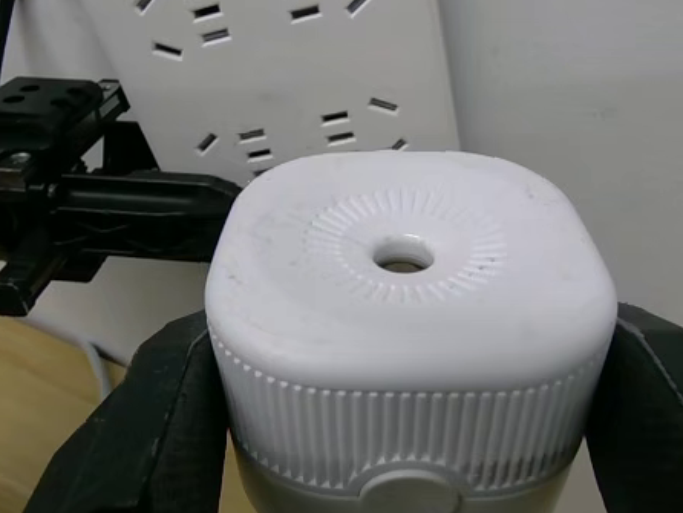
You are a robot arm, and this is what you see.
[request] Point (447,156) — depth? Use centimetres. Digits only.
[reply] 10.9
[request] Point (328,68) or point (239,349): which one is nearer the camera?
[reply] point (239,349)
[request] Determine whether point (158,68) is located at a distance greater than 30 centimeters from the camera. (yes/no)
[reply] no
